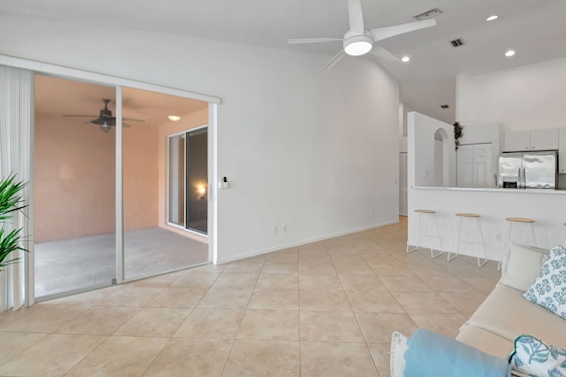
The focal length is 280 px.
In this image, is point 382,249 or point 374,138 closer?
point 382,249

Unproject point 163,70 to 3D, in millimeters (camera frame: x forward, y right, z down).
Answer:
(3575, -1567, -1544)

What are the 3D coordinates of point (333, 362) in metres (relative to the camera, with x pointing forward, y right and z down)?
(2.00, 0.36, 1.23)

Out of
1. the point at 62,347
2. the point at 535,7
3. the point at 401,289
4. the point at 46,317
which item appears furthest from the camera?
the point at 535,7

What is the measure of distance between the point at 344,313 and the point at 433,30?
4644 millimetres

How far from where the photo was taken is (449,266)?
13.2ft

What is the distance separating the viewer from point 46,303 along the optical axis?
9.51 feet

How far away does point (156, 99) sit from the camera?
4.35 metres

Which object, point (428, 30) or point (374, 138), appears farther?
point (374, 138)

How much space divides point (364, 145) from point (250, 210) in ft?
11.2

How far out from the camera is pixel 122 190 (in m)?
3.39

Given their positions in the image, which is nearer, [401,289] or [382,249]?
[401,289]

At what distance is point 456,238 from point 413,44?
3.61 metres

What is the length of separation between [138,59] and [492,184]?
24.0 ft

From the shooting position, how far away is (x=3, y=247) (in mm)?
2419

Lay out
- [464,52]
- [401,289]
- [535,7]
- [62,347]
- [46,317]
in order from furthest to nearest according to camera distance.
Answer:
[464,52], [535,7], [401,289], [46,317], [62,347]

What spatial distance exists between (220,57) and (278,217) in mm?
2718

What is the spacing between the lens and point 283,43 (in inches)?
175

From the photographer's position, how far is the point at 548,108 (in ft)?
19.0

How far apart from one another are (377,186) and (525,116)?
3476 millimetres

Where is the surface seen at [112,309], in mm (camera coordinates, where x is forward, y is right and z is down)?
(2778, -1686, 1187)

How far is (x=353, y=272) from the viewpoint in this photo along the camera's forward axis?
378 centimetres

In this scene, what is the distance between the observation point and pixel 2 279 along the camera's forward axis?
266 centimetres
